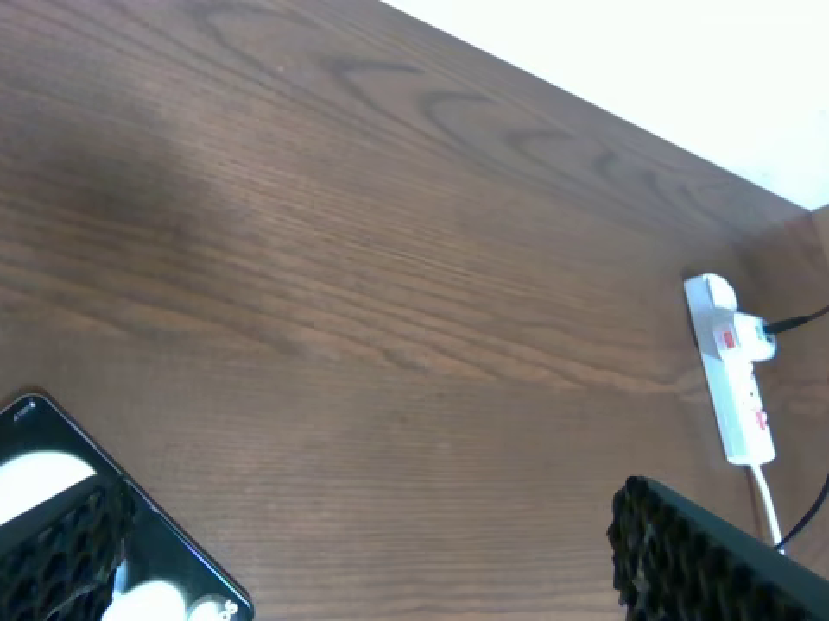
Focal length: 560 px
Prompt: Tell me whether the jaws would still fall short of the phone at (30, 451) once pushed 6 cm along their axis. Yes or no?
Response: Yes

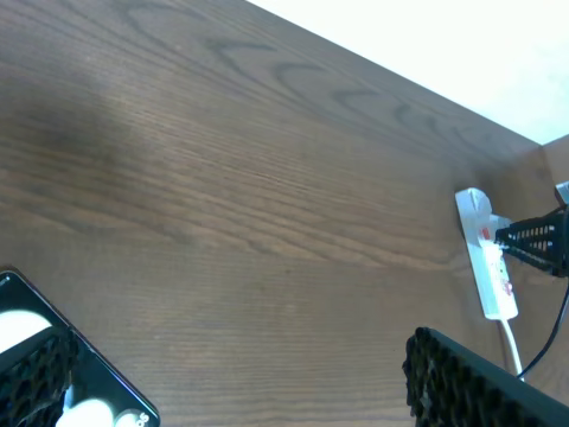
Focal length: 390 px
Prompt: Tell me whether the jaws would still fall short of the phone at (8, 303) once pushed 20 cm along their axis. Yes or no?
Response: No

